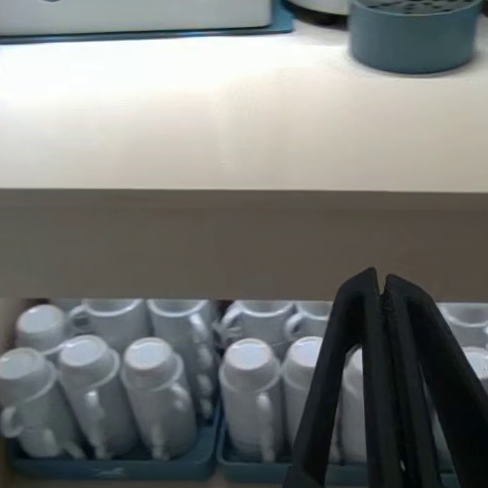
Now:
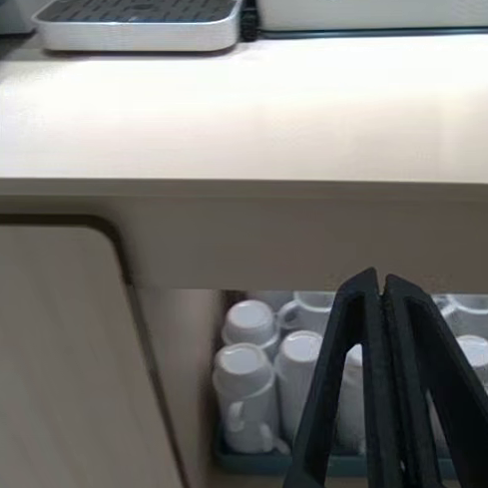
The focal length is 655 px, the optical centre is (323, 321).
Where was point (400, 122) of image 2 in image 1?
[60, 126]
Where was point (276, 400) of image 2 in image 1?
[64, 404]
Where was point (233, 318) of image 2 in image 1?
[21, 324]
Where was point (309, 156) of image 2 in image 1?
out of view
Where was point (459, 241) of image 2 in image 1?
[97, 245]
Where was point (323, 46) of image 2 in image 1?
[48, 50]
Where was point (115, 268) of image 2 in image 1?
out of view
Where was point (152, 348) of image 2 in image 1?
out of view
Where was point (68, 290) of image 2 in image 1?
out of view
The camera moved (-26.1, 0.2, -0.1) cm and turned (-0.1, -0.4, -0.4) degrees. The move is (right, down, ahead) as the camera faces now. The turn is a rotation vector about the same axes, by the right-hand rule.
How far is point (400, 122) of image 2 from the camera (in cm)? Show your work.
Match in image 1: (60, 126)
Lens distortion: small
Corrected for the turn = (60, 126) rotated by (0.1, 0.4, 0.4) degrees = (67, 123)
Parallax in x = 67 − 400 = -333 px
Pixels from centre = 67 − 323 = -256 px
Depth = (focal length × move right − pixels from centre × move ahead) / parallax = (655 × (-26.1) − (-256) × (-0.1)) / (-333) = (-17095.5 − 25.6) / (-333) = -17121.1 / (-333) = 51.4 cm
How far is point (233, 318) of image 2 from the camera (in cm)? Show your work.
Match in image 1: (21, 324)
Lens distortion: small
Corrected for the turn = (21, 324) rotated by (0.1, 0.4, 0.4) degrees = (27, 321)
Parallax in x = 27 − 233 = -206 px
Pixels from centre = 27 − 323 = -296 px
Depth = (focal length × move right − pixels from centre × move ahead) / parallax = (655 × (-26.1) − (-296) × (-0.1)) / (-206) = (-17095.5 − 29.6) / (-206) = -17125.1 / (-206) = 83.1 cm
